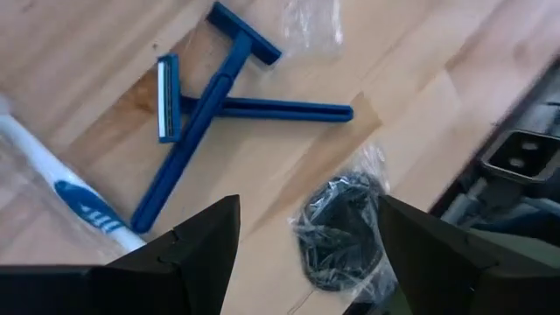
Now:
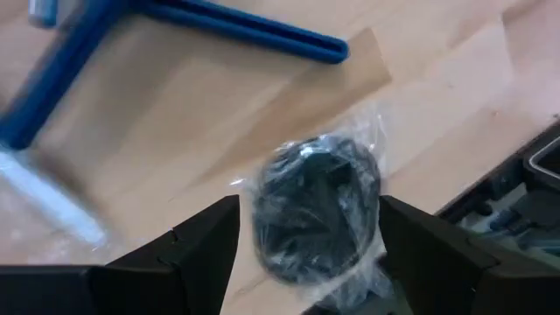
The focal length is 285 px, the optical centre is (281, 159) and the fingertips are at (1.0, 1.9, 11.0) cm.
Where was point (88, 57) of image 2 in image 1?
[191, 154]
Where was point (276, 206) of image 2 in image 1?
[319, 232]
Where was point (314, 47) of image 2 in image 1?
[330, 115]
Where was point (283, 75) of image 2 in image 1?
[311, 136]
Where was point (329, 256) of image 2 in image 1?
[360, 261]
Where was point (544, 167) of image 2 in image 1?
[494, 164]
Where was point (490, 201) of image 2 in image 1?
[461, 194]
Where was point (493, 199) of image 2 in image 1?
[463, 193]
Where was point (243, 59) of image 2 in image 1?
[282, 130]
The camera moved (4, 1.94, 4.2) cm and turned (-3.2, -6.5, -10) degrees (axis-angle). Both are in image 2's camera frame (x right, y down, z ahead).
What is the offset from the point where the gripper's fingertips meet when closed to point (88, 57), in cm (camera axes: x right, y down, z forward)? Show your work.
In image 1: (191, 154)
Lens distortion: small
Corrected for the turn = (191, 154) rotated by (3.2, 6.5, 10) degrees = (229, 126)
Disparity in x = 229 - 88 = 141 px
Pixels from centre = 229 - 281 = -52 px
Depth = (focal length · move right - pixels from centre · move ahead) / disparity = (285 · 4 - (-52) · 4.2) / 141 = (1140 - (-218.4)) / 141 = 1358.4 / 141 = 9.6 cm
Right of the camera = (x - centre x) · depth / focal length = (88 - 281) · 9.6 / 285 = -6.5 cm
Down from the camera = (y - centre y) · depth / focal length = (57 - 159) · 9.6 / 285 = -3.4 cm
Offset = (right, down, depth) - fingertips = (-6.5, -3.4, 9.6) - (1.0, 1.9, 11.0) = (-7.5, -5.3, -1.4) cm
Between the fingers? no
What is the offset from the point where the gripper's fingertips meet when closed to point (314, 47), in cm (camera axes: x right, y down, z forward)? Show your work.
In image 1: (330, 115)
Lens distortion: small
Corrected for the turn = (330, 115) rotated by (3.2, 6.5, 10) degrees = (373, 110)
Disparity in y = 110 - 47 = 63 px
Pixels from centre = 110 - 159 = -49 px
Depth = (focal length · move down - pixels from centre · move ahead) / disparity = (285 · 1.94 - (-49) · 4.2) / 63 = (552.9 - (-205.8)) / 63 = 758.7 / 63 = 12.0 cm
Right of the camera = (x - centre x) · depth / focal length = (314 - 281) · 12.0 / 285 = 1.4 cm
Down from the camera = (y - centre y) · depth / focal length = (47 - 159) · 12.0 / 285 = -4.7 cm
Offset = (right, down, depth) - fingertips = (1.4, -4.7, 12.0) - (1.0, 1.9, 11.0) = (0.4, -6.6, 1.0) cm
Between the fingers? no
